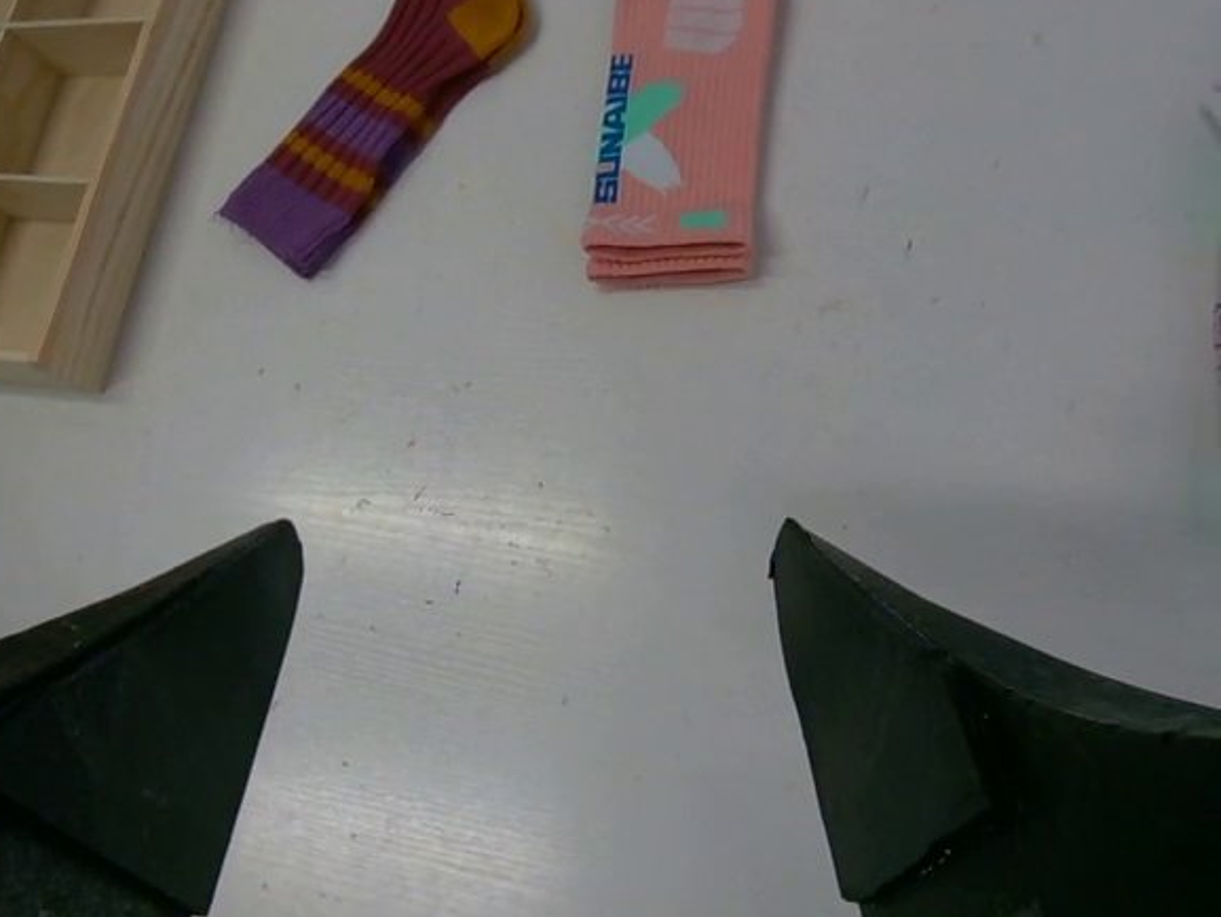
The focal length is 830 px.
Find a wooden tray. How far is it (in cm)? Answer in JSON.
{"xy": [34, 66], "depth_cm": 53.9}
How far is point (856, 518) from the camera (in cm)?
36.9
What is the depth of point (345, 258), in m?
0.471
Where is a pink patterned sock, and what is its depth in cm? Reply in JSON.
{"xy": [683, 119], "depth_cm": 42.7}
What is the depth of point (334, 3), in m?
0.529
